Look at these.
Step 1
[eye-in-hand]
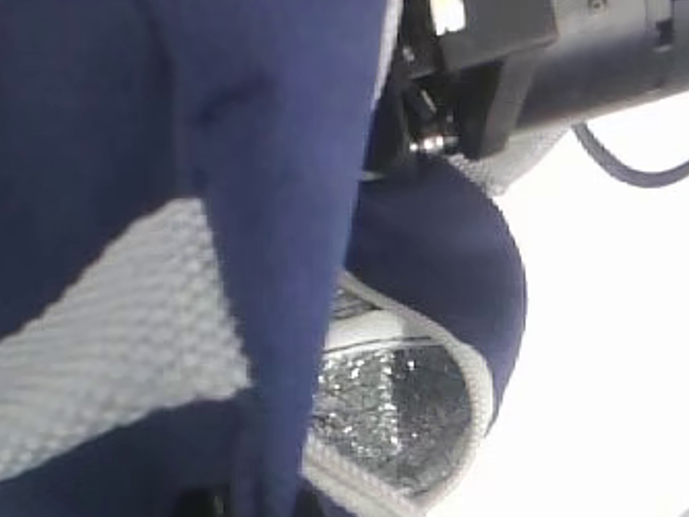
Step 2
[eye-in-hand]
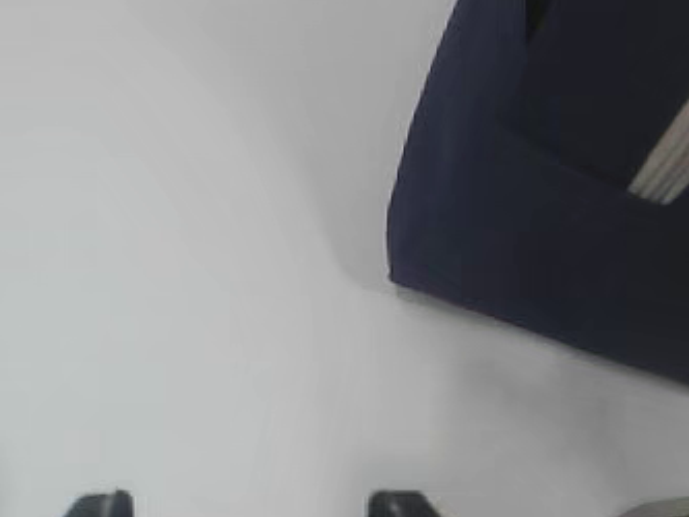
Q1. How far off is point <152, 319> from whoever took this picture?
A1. About 395 mm.

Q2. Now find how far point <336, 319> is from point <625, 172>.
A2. About 131 mm.

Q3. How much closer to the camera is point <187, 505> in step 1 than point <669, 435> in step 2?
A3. 267 mm.

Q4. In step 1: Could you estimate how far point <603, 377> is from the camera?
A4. About 399 mm.

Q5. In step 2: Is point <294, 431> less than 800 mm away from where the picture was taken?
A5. Yes.

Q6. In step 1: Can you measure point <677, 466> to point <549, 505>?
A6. About 71 mm.

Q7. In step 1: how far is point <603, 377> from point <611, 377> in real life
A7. About 4 mm.

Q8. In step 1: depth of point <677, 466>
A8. About 412 mm.

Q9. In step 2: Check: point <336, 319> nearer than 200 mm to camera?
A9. No.

